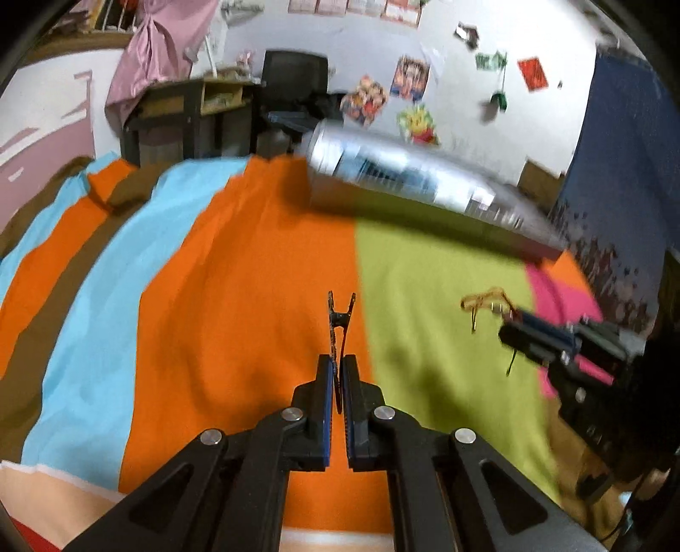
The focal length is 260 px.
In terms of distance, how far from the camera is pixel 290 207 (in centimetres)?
23.2

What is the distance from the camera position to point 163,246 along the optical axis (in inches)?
9.18

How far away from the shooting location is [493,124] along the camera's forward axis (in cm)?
159.8

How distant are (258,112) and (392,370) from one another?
5.553 feet

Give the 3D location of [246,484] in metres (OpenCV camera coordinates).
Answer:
(-0.024, 0.049, 0.052)

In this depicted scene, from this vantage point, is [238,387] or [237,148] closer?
[238,387]

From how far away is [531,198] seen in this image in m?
1.10

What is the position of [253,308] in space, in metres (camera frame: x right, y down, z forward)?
(-0.060, 0.009, 0.183)

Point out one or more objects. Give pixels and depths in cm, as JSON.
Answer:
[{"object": "dark hair clip", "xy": [340, 322], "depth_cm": 14.0}]

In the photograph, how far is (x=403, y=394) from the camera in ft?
0.59

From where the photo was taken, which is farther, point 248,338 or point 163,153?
point 163,153

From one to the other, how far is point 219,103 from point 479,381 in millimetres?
1309

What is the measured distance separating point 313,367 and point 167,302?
0.14 metres

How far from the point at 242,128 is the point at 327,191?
2013 mm

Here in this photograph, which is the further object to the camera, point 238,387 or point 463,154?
point 463,154

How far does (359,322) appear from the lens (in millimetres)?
194

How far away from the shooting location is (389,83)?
1.45 meters

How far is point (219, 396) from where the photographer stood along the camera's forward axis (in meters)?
0.15
